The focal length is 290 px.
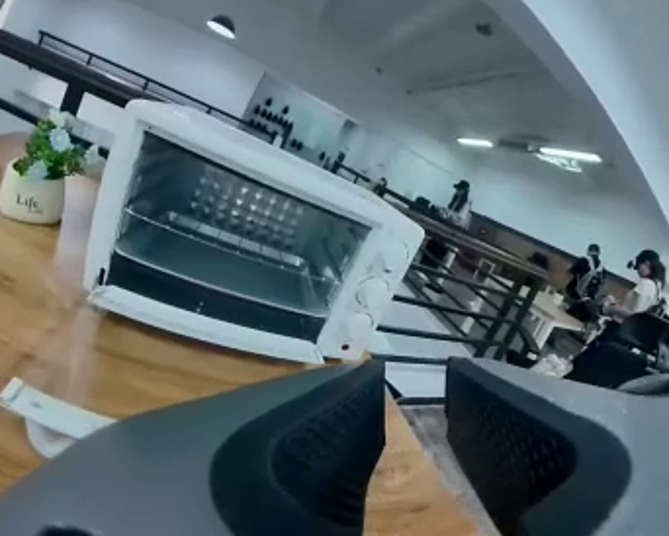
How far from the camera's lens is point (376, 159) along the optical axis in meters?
4.993

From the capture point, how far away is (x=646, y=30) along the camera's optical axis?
0.962 m

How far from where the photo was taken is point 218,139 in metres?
0.325

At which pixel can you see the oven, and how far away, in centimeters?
[239, 237], 59.5 centimeters

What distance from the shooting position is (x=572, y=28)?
0.946 meters

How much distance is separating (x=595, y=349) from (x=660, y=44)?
2694 mm

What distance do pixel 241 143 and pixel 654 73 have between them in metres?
3.169

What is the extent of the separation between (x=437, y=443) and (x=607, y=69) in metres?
2.584

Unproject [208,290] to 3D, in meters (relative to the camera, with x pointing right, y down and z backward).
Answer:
(-0.178, 0.034, -0.432)

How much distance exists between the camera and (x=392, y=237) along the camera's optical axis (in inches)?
16.64

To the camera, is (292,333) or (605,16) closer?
(292,333)

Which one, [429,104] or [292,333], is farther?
[429,104]

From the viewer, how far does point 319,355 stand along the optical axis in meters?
0.478

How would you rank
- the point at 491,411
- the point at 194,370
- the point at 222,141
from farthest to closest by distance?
1. the point at 194,370
2. the point at 222,141
3. the point at 491,411

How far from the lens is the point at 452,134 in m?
4.542

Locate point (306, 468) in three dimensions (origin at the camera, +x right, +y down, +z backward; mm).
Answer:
(-10, 54, -77)

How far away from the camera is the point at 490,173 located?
4.584 m

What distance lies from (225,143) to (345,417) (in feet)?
1.073
